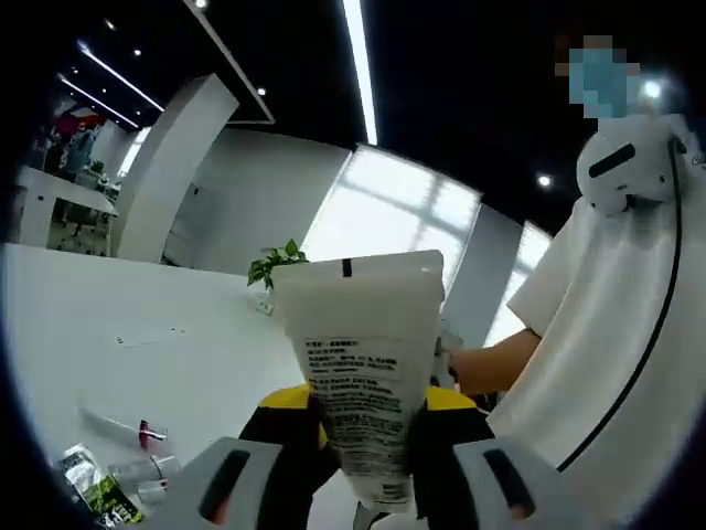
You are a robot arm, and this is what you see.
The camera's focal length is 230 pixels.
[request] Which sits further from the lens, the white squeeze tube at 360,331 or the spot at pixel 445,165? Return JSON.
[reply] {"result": "spot at pixel 445,165"}
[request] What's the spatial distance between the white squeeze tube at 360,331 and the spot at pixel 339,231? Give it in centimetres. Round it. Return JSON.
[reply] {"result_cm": 261}
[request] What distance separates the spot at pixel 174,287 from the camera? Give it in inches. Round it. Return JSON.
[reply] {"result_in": 29}
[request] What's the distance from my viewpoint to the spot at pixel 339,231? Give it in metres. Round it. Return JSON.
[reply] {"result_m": 2.60}
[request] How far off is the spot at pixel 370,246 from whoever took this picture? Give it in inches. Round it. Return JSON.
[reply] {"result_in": 101}
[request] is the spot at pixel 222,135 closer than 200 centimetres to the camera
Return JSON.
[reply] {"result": false}
